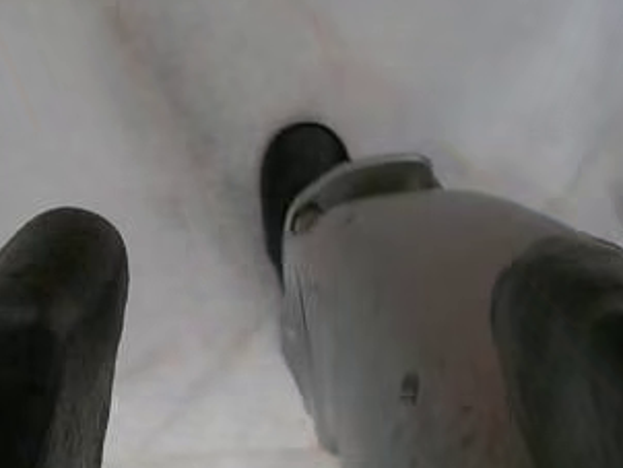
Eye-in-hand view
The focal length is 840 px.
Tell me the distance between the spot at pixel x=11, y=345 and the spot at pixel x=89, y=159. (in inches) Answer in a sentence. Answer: The 3D distance between the spot at pixel x=11, y=345 and the spot at pixel x=89, y=159 comes to 21 in.
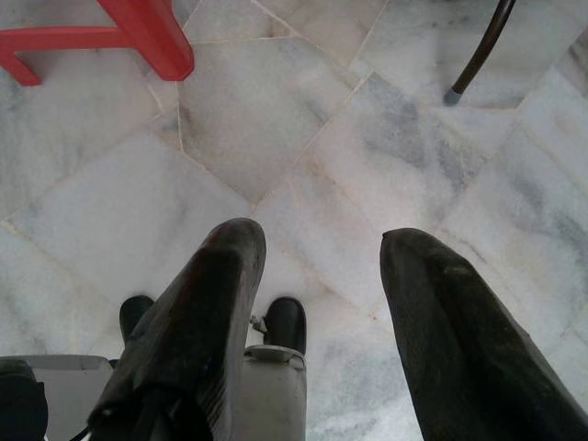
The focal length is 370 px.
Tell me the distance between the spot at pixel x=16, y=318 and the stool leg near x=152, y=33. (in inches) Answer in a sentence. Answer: The 3D distance between the spot at pixel x=16, y=318 and the stool leg near x=152, y=33 comes to 21 in.
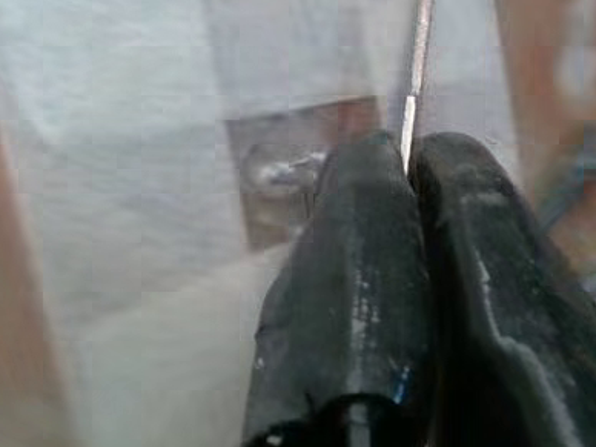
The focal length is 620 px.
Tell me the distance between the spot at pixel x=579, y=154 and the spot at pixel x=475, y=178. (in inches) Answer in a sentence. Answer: The 3D distance between the spot at pixel x=579, y=154 and the spot at pixel x=475, y=178 comes to 4 in.
